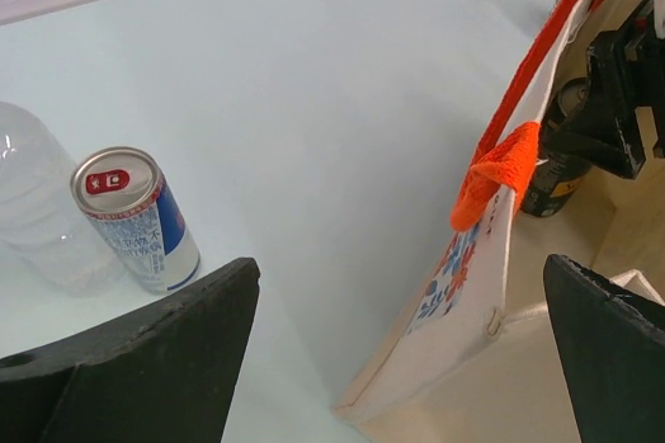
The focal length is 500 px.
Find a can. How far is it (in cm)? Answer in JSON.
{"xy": [119, 188], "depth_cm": 30.6}
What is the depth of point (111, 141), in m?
0.473
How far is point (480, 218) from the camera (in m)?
0.218
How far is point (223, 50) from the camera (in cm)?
55.6
